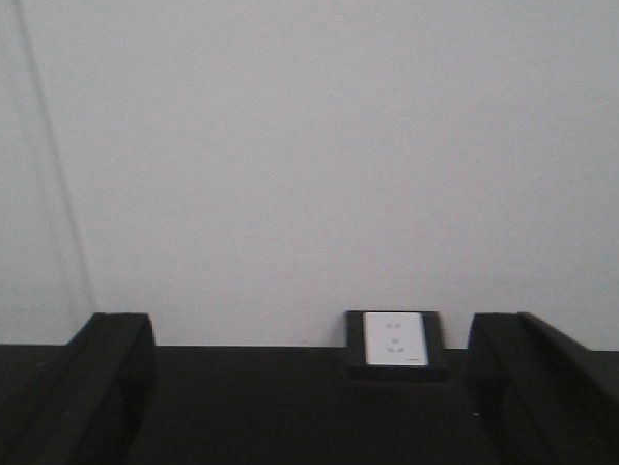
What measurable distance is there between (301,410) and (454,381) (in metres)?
0.23

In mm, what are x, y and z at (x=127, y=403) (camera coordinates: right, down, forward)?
(-37, 34, 105)

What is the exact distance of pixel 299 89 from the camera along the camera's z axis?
713 mm

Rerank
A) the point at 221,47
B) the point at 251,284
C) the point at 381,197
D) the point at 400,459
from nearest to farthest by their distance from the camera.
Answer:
the point at 400,459 → the point at 221,47 → the point at 381,197 → the point at 251,284

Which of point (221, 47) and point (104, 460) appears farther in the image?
point (221, 47)

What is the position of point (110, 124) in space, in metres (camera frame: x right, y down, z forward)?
(-0.294, -0.160, 0.755)

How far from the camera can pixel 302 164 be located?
750 mm

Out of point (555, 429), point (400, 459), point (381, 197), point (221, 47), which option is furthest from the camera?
point (381, 197)

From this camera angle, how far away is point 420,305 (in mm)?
813

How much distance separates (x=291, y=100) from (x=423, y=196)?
23.7 centimetres

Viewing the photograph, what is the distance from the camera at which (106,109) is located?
0.75m

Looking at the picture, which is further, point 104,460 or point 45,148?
point 45,148

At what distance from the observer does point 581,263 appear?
763 mm

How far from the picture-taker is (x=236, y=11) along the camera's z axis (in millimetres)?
685

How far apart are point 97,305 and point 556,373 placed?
874 mm

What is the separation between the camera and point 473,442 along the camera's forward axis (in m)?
0.64

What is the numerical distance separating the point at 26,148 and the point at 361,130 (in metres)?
0.51

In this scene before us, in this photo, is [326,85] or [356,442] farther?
[326,85]

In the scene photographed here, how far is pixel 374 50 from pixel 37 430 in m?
0.68

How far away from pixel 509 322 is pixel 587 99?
2.248ft

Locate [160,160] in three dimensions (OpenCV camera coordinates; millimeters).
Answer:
(-225, -108, 768)

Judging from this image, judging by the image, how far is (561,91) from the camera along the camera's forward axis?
0.68m

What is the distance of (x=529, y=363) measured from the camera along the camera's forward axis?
0.10 metres
